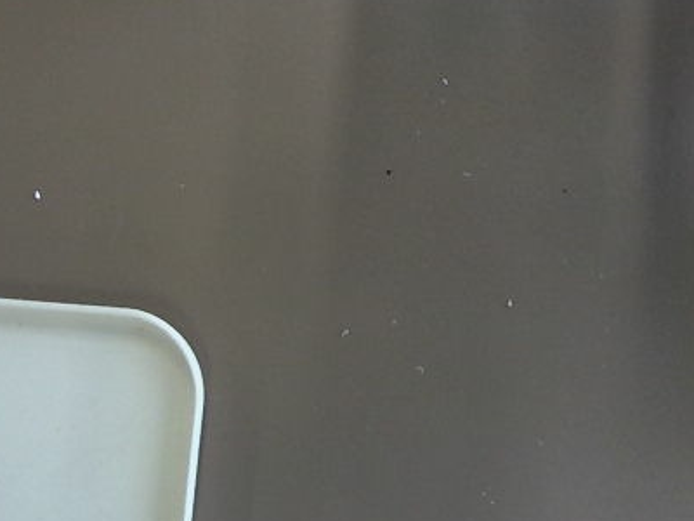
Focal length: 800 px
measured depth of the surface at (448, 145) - 32 cm
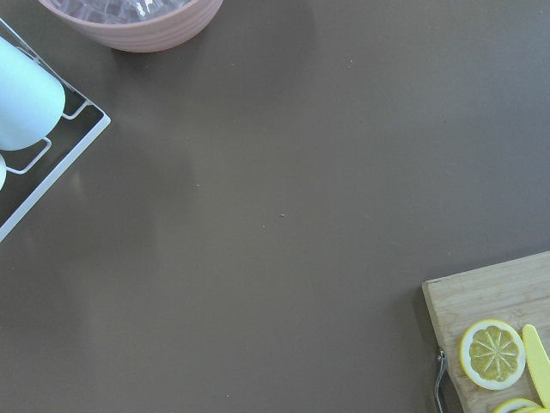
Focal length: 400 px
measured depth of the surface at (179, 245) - 39 cm
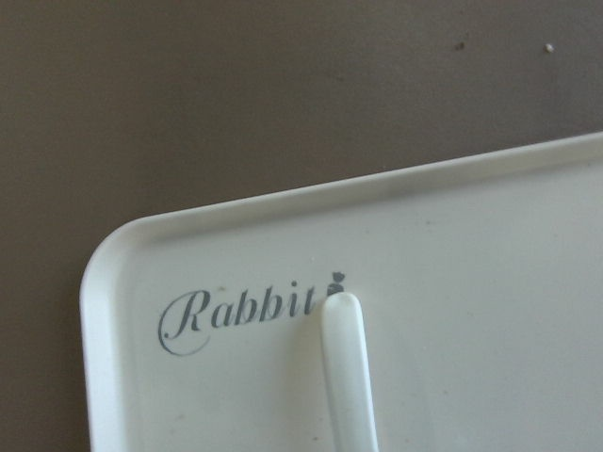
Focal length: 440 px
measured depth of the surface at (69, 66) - 23 cm
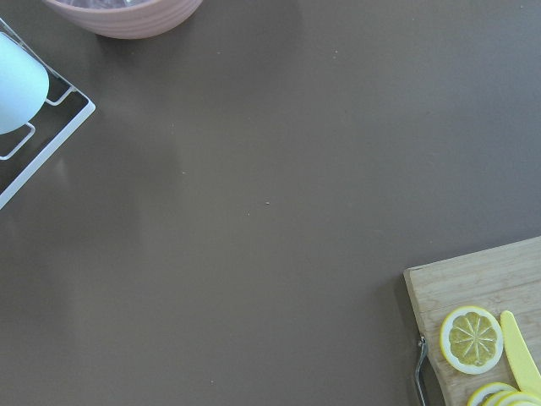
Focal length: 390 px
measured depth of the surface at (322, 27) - 43 cm
